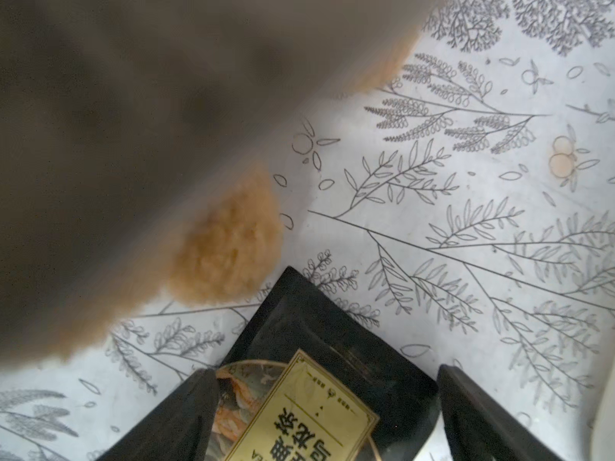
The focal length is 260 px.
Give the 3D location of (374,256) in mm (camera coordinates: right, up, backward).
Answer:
(27, -10, -101)

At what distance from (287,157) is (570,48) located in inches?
4.97

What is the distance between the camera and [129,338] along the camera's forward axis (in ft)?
0.337

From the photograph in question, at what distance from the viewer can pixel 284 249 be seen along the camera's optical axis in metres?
0.103

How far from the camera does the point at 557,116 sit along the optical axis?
0.102 metres

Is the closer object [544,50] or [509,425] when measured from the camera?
[509,425]

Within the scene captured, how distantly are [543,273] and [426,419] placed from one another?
0.072 m

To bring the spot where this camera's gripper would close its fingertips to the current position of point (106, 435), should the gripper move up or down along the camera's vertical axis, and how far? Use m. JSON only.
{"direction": "down", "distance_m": 0.021}

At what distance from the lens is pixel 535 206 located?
0.330 feet

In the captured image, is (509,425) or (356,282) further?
(356,282)

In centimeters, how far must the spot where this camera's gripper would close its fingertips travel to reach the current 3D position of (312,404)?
1.0

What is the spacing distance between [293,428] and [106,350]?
0.076 metres

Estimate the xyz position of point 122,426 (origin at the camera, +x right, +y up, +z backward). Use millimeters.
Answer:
(-70, -69, -102)

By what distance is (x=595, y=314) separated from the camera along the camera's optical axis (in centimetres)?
9.8

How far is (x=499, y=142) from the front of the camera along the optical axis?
102 mm

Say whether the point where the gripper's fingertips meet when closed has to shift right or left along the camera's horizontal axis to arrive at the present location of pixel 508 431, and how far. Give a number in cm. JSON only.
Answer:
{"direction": "right", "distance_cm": 4.3}

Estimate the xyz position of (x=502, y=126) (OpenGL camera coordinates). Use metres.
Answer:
(0.080, 0.040, -0.102)

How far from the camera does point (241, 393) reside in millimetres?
99

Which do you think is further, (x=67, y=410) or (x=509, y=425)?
(x=67, y=410)

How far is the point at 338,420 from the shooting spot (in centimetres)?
9.5

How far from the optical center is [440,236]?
3.98 inches

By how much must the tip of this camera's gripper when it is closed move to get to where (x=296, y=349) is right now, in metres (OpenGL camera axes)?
(-0.009, 0.009, -0.004)

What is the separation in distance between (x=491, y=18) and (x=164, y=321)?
0.175 meters

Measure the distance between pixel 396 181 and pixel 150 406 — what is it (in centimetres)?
12.5

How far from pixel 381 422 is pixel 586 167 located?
0.128 m
